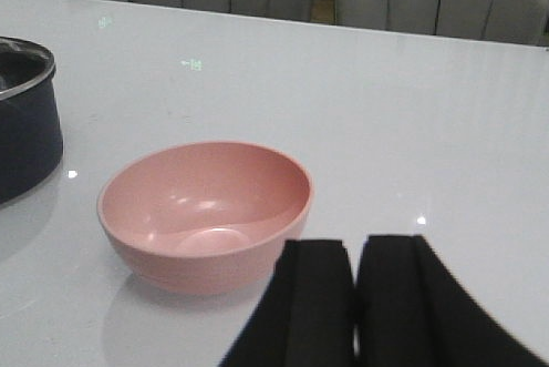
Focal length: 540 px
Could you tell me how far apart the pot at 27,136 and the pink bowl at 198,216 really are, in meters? ~0.144m.
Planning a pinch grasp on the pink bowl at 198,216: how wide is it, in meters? ~0.124m.
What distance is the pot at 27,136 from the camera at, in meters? ~0.414m.
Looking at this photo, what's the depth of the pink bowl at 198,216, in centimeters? ~40.4cm.
